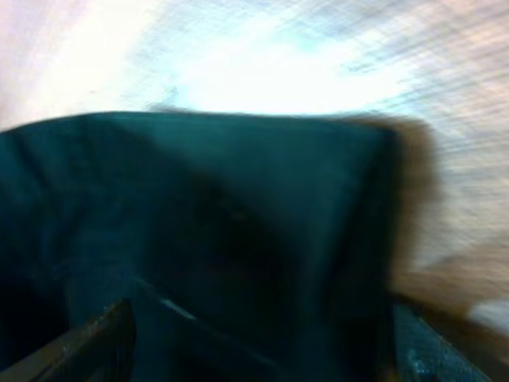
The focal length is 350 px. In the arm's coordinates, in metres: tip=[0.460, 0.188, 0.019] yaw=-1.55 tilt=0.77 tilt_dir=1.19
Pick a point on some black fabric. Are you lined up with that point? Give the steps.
Black fabric: at (212, 216)
Going straight down, the gripper lands at: (323, 285)
Offset right in the image ≈ -0.056 m
Offset up in the image ≈ 0.015 m
Image right, in the arm's axes = (cos(yaw), sin(yaw)) = (cos(-1.55), sin(-1.55)) = (0.021, -1.000)
Image up, in the arm's axes = (-sin(yaw), cos(yaw)) = (1.000, 0.021)
Move = offset right * image right + offset up * image up = -0.056 * (0.021, -1.000) + 0.015 * (1.000, 0.021) = (0.014, 0.056) m
Target = tip + move = (0.460, 0.188) + (0.014, 0.056) = (0.474, 0.244) m
Length of the move = sqrt(0.014^2 + 0.056^2) = 0.058 m
Lined up (within 0.02 m)? 0.058 >= 0.02, so no
